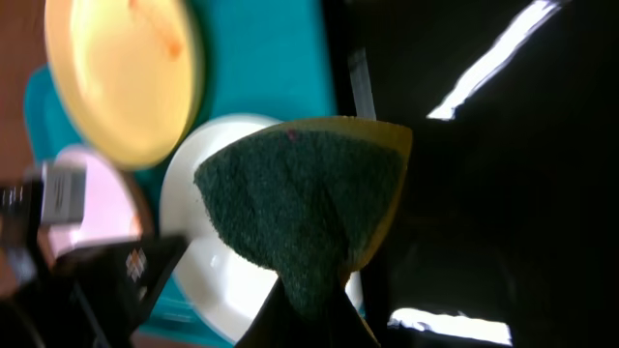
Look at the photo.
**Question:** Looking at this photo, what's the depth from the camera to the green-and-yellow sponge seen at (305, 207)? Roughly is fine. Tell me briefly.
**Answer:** 74 mm from the camera.

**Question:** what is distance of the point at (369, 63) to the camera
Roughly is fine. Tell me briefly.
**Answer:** Around 193 mm.

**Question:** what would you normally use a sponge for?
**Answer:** It's normally used for scrubbing and washing dishes.

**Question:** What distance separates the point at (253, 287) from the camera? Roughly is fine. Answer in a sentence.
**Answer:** It's 264 mm away.

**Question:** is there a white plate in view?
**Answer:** Yes, a white one.

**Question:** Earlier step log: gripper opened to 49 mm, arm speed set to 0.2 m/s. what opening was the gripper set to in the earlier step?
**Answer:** The gripper was opened to 49 mm.

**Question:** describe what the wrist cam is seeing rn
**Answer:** A dark gripper is holding a green and yellow sponge in front of blurry yellow, white and pink dishes on something teal, with a shiny black surface on the right.

